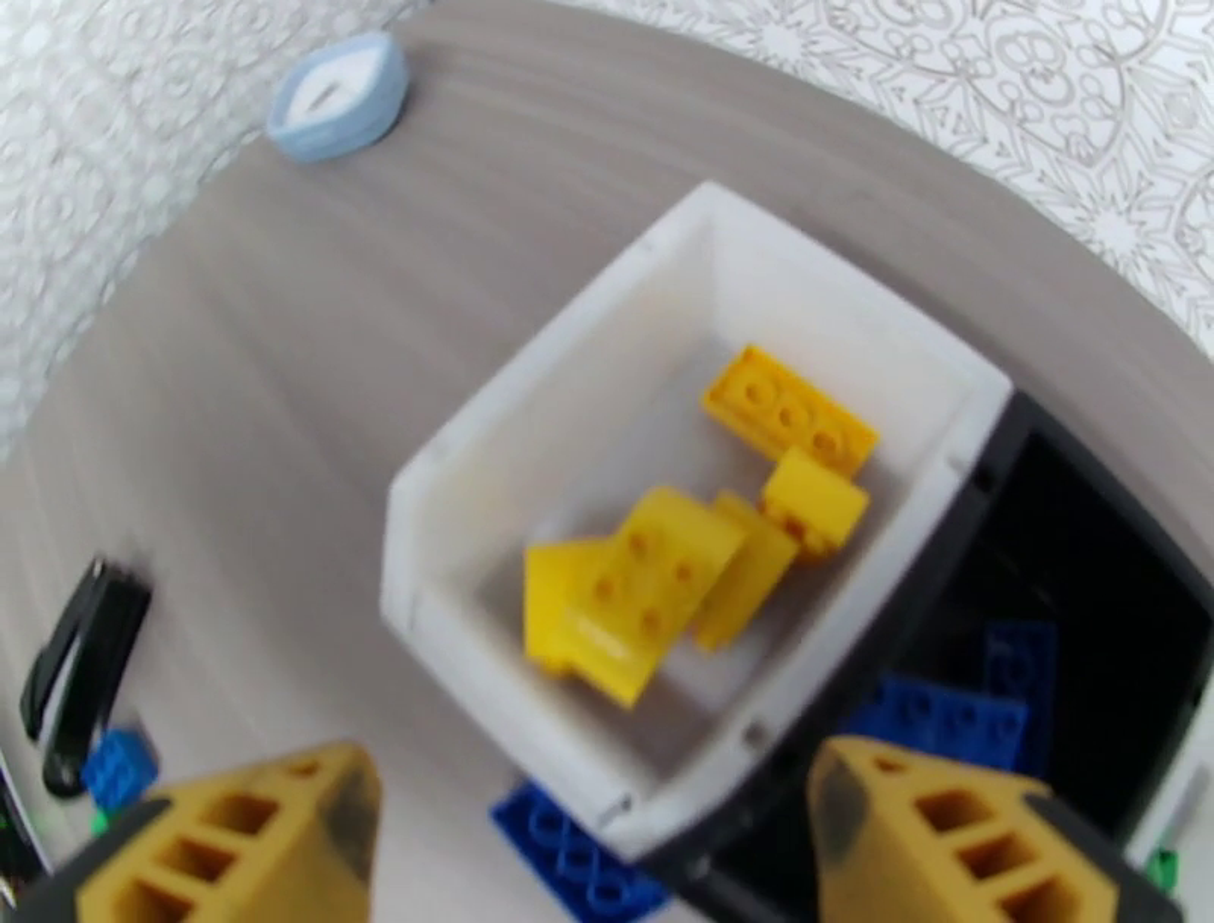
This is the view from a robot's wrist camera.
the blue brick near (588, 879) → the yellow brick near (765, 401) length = 18.5 cm
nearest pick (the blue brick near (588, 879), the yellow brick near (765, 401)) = The blue brick
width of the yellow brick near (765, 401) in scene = 3.2 cm
